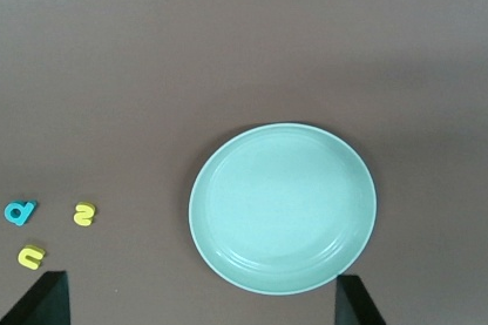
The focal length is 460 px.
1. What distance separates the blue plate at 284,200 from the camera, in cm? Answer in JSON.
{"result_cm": 49.6}
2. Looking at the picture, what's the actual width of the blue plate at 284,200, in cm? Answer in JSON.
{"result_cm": 19.7}
